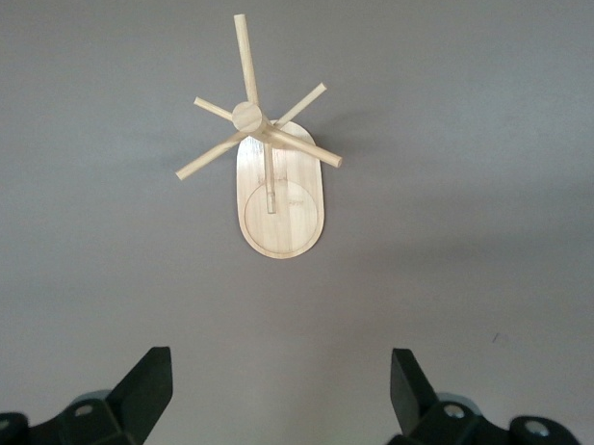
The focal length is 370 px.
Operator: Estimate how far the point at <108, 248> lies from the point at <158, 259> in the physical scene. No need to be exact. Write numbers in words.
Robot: Nine centimetres
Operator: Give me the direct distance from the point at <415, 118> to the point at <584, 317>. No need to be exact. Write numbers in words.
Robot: Forty-five centimetres
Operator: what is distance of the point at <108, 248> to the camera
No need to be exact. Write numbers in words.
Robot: Sixty-three centimetres
